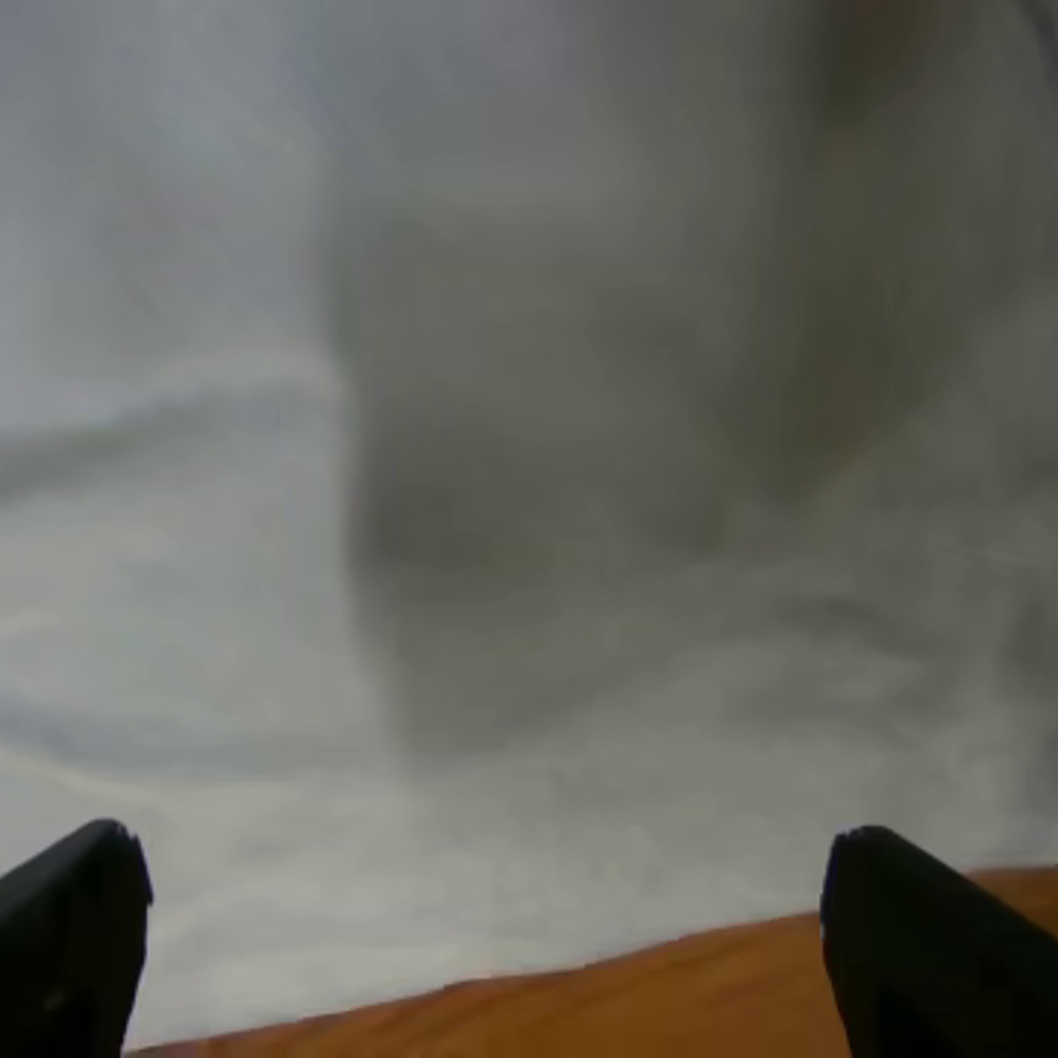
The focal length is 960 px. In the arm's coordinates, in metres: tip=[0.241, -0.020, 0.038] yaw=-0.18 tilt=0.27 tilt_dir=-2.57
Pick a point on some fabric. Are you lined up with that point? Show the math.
Fabric: at (430, 442)
Where the gripper would land: (552, 579)
Offset right in the image ≈ -0.018 m
Offset up in the image ≈ 0.019 m
Image right, in the arm's axes = (cos(yaw), sin(yaw)) = (cos(-0.18), sin(-0.18)) = (0.984, -0.179)
Image up, in the arm's axes = (-sin(yaw), cos(yaw)) = (0.179, 0.984)
Move = offset right × image right + offset up × image up = -0.018 × (0.984, -0.179) + 0.019 × (0.179, 0.984) = (-0.014, 0.022) m
New position = tip + move = (0.241, -0.020) + (-0.014, 0.022) = (0.227, 0.002) m
Length of the move = √((-0.014)² + 0.022²) = 0.026 m
Lined up (within 0.02 m)? 0.026 ≥ 0.02, so no
